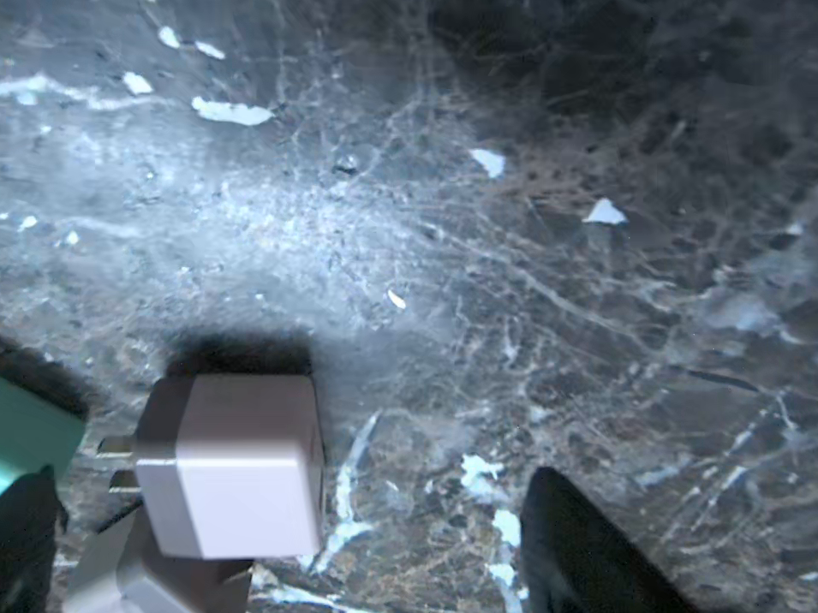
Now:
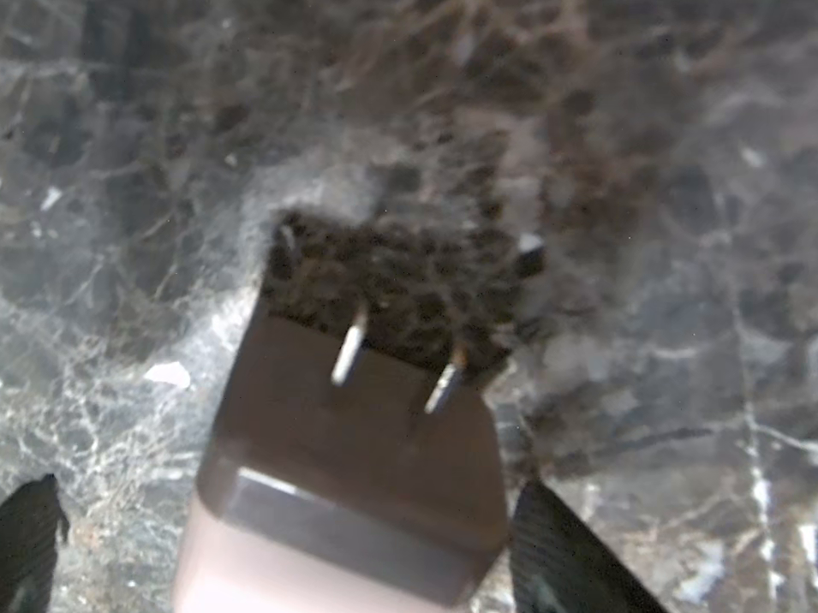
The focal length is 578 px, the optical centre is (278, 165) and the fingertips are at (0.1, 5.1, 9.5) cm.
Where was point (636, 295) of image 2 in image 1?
[808, 294]
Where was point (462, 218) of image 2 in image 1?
[780, 191]
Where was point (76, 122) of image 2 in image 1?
out of view
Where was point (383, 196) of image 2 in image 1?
[756, 145]
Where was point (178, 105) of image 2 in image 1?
out of view
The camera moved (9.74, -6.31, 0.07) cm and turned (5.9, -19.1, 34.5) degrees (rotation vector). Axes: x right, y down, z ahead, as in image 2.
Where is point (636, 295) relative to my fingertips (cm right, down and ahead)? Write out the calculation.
Match in image 1: (808, 294)
Lens distortion: small
With the camera's turn undone = (808, 294) rotated by (-5.9, 19.1, -34.5) degrees = (1323, -142)
Shift in x = 1323 − 636 = 687 px
Pixels from centre = 1323 − 278 = 1045 px
Depth = (focal length × move right − pixels from centre × move ahead) / shift = (578 × 9.74 − 1045 × 0.07) / 687 = (5629.72 − 73.15) / 687 = 5556.57 / 687 = 8.1 cm
Right of the camera = (x − centre x) × depth / focal length = (636 − 278) × 8.1 / 578 = 5.0 cm
Down from the camera = (y − centre y) × depth / focal length = (295 − 165) × 8.1 / 578 = 1.8 cm
Offset = (right, down, depth) − fingertips = (5.0, 1.8, 8.1) − (0.1, 5.1, 9.5) = (4.9, -3.3, -1.4) cm
Is that point where the fingertips would close? no
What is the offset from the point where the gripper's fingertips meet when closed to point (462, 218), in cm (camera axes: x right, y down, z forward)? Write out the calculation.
Match in image 1: (780, 191)
Lens distortion: small
With the camera's turn undone = (780, 191) rotated by (-5.9, 19.1, -34.5) degrees = (1140, -220)
Shift in x = 1140 − 462 = 678 px
Pixels from centre = 1140 − 278 = 862 px
Depth = (focal length × move right − pixels from centre × move ahead) / shift = (578 × 9.74 − 862 × 0.07) / 678 = (5629.72 − 60.34) / 678 = 5569.38 / 678 = 8.2 cm
Right of the camera = (x − centre x) × depth / focal length = (462 − 278) × 8.2 / 578 = 2.6 cm
Down from the camera = (y − centre y) × depth / focal length = (218 − 165) × 8.2 / 578 = 0.8 cm
Offset = (right, down, depth) − fingertips = (2.6, 0.8, 8.2) − (0.1, 5.1, 9.5) = (2.5, -4.3, -1.3) cm
Is that point where the fingertips would close? no
